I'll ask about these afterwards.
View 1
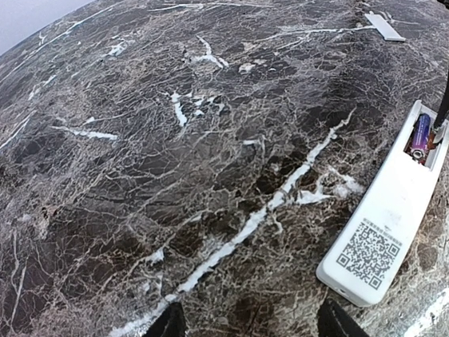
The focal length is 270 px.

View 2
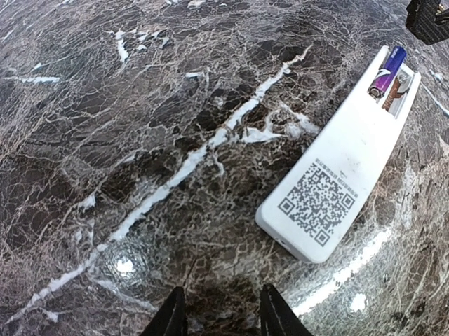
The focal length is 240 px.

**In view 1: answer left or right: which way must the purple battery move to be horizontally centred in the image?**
left

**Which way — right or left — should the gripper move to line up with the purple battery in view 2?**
right

